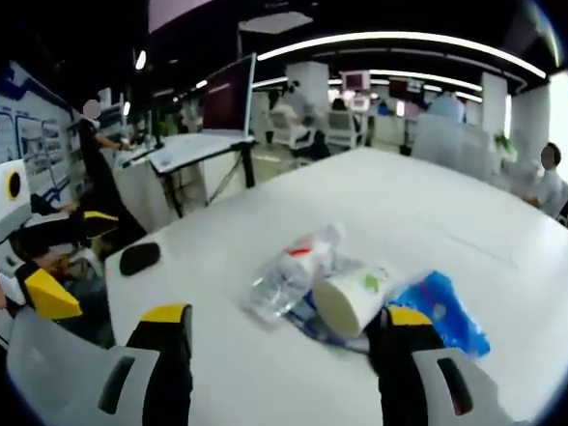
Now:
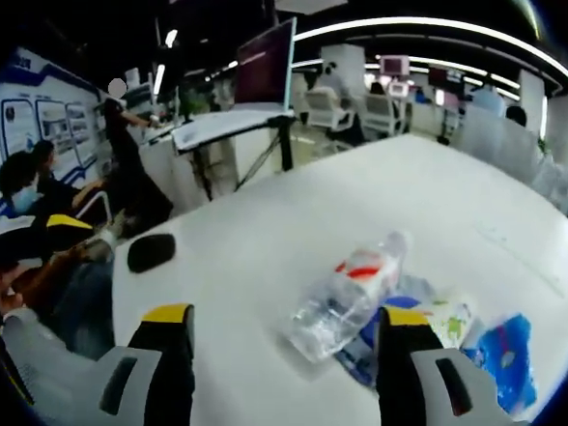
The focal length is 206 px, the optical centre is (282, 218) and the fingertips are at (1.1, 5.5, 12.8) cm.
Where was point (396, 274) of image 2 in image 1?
[329, 255]
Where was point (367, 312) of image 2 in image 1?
[306, 283]
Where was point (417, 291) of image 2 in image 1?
[351, 268]
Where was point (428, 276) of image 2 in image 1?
[363, 257]
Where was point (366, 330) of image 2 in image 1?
[310, 298]
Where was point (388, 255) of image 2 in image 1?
[321, 241]
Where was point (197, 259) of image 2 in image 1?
[179, 261]
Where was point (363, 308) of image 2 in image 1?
[302, 278]
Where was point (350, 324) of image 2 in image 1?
[294, 292]
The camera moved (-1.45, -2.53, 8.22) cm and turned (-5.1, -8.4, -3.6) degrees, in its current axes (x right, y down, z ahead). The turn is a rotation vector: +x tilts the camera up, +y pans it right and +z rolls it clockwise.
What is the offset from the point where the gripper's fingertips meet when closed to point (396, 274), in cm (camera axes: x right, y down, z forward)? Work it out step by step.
Same point in image 1: (329, 255)
Lens distortion: too large to triangulate
Estimated depth ~ 17.5 cm
Right of the camera ~ 11.2 cm
Down from the camera ~ 5.6 cm
Offset = (right, down, depth) - fingertips = (11.2, 5.6, 17.5) - (1.1, 5.5, 12.8) = (10.1, 0.1, 4.7) cm
Between the fingers? no
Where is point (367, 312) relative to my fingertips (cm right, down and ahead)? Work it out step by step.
Same point in image 1: (306, 283)
Lens distortion: too large to triangulate
Estimated depth ~ 15.6 cm
Right of the camera ~ 7.4 cm
Down from the camera ~ 8.3 cm
Offset = (right, down, depth) - fingertips = (7.4, 8.3, 15.6) - (1.1, 5.5, 12.8) = (6.3, 2.8, 2.8) cm
Between the fingers? no
